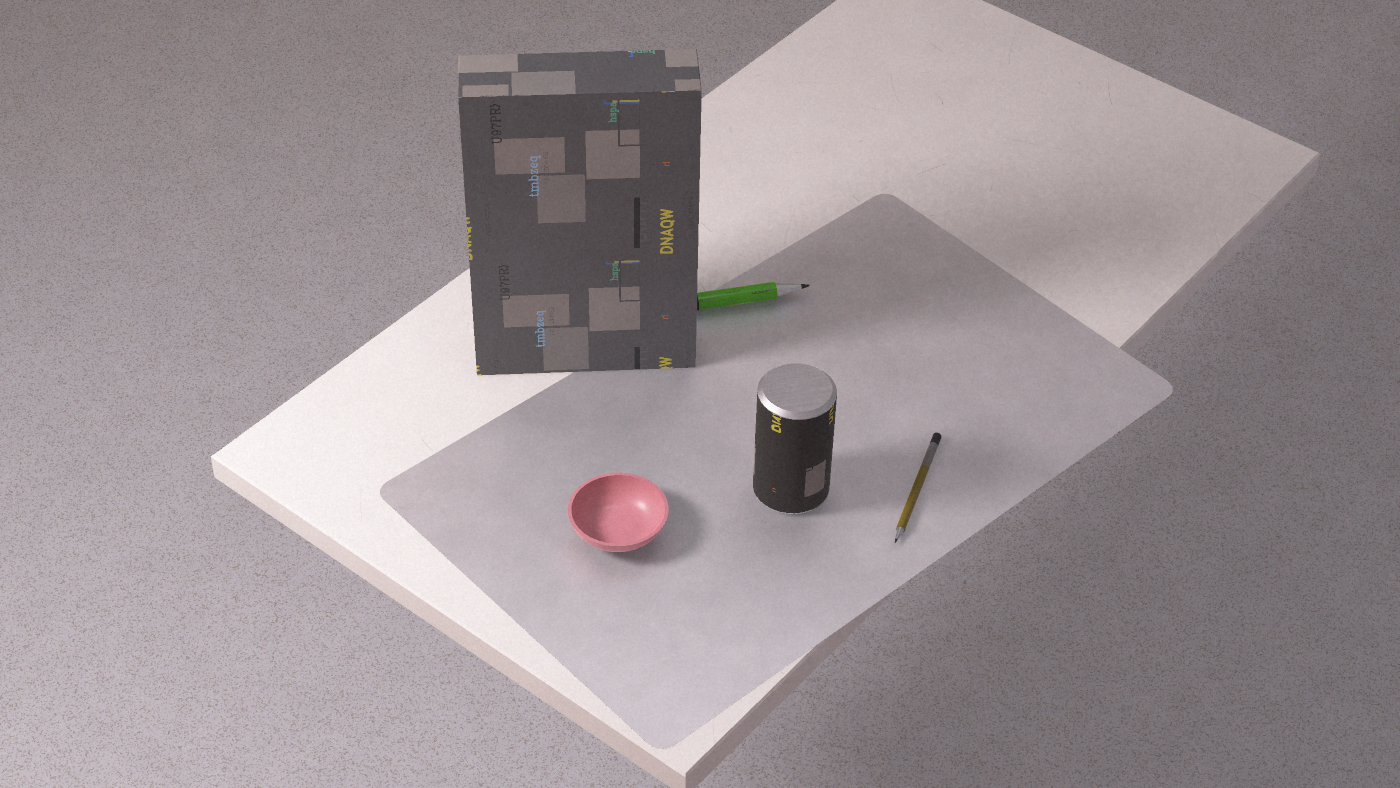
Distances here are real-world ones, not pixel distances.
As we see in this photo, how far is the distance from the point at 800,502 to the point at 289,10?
200.7 cm

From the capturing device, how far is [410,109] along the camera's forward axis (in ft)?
11.62

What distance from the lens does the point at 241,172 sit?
3.43m

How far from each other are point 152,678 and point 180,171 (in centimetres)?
95.0

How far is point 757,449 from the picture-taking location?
1976 millimetres

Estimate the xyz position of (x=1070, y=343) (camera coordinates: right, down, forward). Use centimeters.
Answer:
(34.2, -4.7, 216.5)

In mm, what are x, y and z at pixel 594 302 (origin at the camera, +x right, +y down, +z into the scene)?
(-93, -81, 2069)

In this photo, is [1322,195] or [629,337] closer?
[629,337]

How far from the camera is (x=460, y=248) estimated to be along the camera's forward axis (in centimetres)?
331.4

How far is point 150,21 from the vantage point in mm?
3693

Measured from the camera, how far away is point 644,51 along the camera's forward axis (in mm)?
1951

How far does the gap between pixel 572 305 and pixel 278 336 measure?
119.8 cm

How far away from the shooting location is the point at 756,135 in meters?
2.38

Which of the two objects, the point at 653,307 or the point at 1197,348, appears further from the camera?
the point at 1197,348

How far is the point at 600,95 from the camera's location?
191.2 centimetres

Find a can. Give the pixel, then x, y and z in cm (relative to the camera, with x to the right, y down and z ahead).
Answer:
[794, 438], at (7.8, 3.7, 193.6)

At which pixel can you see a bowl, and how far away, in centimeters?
(618, 511), 199.8 centimeters

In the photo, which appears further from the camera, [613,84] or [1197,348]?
[1197,348]

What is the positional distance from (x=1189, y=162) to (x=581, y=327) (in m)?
0.68
